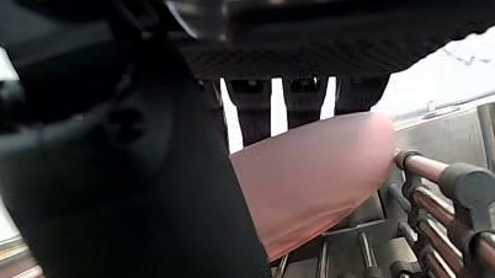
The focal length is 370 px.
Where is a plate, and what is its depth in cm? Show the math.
Location: (317, 180)
Edge pixels: (305, 125), (341, 220)
Size in the image = √((341 - 305)² + (220 - 125)²) = 102 px
Real size ≈ 3.5 cm
Distance = focal length · real size / size in the image = 370 · 3.5 / 102 = 12.7 cm
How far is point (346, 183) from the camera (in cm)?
12.3
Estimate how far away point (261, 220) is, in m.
0.12
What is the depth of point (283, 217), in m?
0.12
